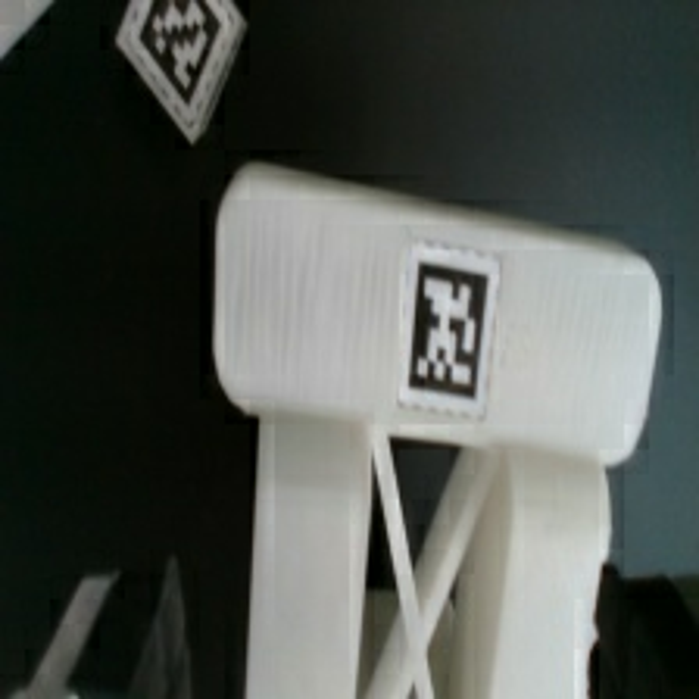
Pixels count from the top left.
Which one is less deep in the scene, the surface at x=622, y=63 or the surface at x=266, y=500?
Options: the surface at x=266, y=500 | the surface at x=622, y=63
the surface at x=266, y=500
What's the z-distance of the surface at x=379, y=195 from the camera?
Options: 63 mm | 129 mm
129 mm
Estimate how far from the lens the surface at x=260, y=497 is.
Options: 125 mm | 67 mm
125 mm
